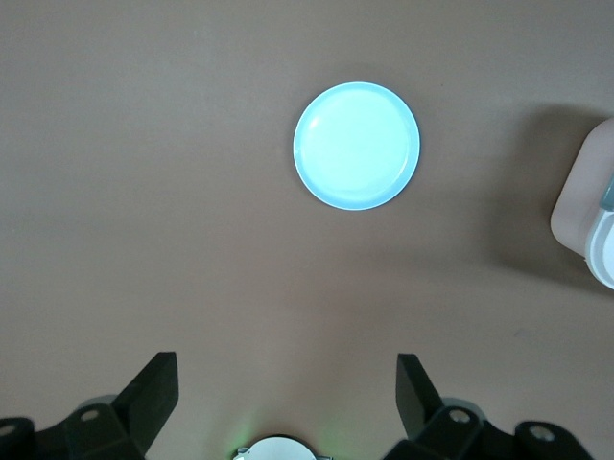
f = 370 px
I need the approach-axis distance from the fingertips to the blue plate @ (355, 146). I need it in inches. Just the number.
16.2

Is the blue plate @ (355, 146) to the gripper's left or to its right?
right

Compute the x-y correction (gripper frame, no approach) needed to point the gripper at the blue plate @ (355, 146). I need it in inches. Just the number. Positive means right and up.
[3.1, 6.3]

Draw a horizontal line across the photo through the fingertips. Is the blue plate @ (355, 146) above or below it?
above

